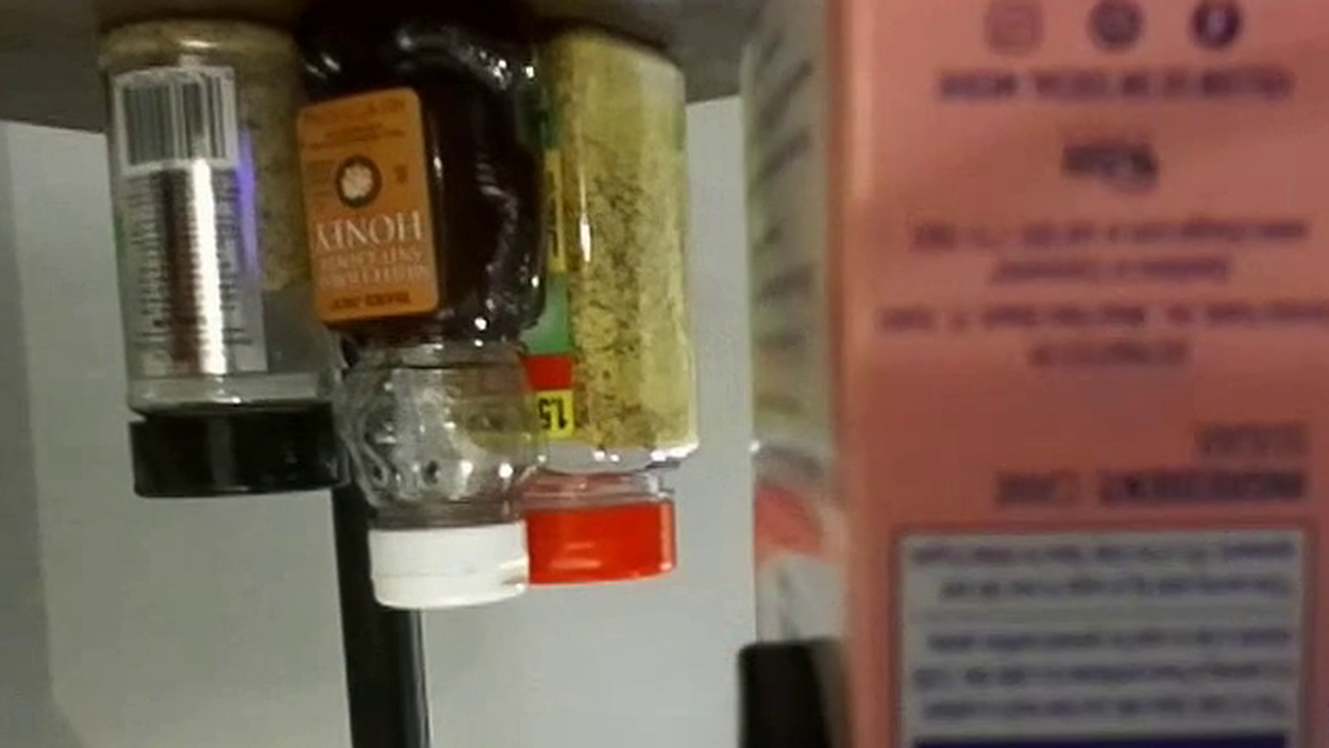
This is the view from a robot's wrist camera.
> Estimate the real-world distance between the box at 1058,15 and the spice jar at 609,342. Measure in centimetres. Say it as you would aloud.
thirty-one centimetres
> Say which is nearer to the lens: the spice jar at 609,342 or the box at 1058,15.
the box
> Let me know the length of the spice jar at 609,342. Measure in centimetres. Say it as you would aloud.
fourteen centimetres
